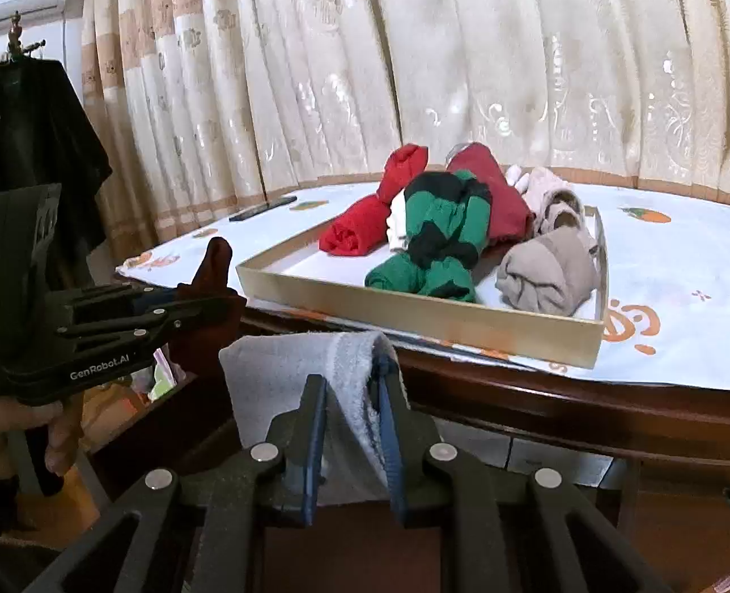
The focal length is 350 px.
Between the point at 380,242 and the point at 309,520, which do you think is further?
the point at 380,242

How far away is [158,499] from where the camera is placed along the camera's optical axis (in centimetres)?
5.4

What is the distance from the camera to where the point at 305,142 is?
0.85 m

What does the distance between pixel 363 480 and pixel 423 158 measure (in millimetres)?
333

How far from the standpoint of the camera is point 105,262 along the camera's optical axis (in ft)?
4.51

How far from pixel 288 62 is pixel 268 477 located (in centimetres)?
92.0

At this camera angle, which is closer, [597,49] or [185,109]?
[597,49]

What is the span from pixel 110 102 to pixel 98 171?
530 millimetres

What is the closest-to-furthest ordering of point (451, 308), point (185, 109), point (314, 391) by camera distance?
point (314, 391) < point (451, 308) < point (185, 109)

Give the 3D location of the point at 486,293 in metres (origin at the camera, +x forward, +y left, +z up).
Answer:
(0.256, -0.093, 0.003)

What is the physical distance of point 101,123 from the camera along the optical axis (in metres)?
1.15

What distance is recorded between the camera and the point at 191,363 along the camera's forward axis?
206mm

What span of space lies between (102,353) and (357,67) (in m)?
0.77

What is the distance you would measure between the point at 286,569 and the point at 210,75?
1.18 m

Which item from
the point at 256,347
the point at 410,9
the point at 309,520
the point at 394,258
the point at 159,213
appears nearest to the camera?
the point at 309,520

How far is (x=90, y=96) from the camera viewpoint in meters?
1.07

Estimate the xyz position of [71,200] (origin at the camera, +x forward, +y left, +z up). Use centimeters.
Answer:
(90.1, 106.8, 35.5)

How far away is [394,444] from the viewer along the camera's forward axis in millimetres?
84

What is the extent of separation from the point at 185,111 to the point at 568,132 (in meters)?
1.12

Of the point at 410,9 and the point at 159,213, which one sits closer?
the point at 410,9

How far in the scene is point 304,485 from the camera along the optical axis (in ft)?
0.22

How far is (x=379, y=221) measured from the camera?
1.230ft

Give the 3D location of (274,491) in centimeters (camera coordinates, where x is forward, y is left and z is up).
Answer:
(6.6, 1.9, -4.3)
